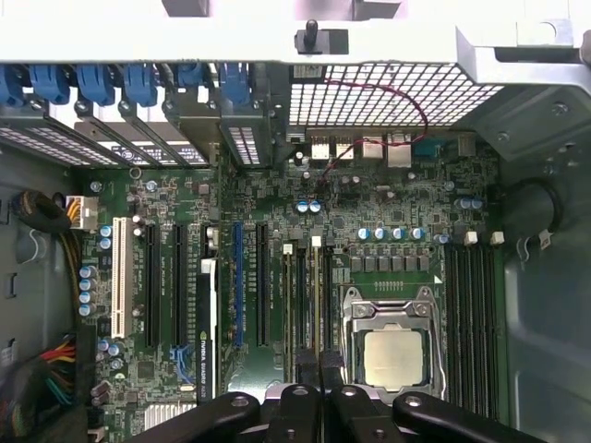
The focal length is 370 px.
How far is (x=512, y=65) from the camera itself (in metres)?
0.150

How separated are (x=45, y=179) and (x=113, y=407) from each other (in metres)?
0.170

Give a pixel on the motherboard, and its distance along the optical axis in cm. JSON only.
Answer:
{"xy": [388, 197], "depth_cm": 27.8}

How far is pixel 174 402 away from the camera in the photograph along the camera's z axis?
267 mm

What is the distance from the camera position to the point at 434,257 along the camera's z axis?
0.281 meters

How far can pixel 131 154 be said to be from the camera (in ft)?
0.796

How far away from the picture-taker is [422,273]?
28.0 cm

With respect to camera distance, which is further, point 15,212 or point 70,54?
point 15,212

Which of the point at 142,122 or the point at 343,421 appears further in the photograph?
the point at 142,122

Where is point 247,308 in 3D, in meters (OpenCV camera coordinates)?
(-0.034, 0.061, 0.274)

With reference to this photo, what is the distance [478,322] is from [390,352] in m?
0.073

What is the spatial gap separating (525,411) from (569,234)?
0.445ft

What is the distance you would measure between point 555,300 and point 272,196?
0.668 ft

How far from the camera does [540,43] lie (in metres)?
0.152

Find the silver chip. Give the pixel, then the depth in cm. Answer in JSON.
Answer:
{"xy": [396, 356], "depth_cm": 26.8}

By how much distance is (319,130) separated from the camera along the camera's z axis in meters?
0.252

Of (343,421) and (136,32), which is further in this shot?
(136,32)

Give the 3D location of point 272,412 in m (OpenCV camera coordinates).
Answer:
(-0.006, 0.055, 0.107)

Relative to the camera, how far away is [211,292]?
0.673 feet
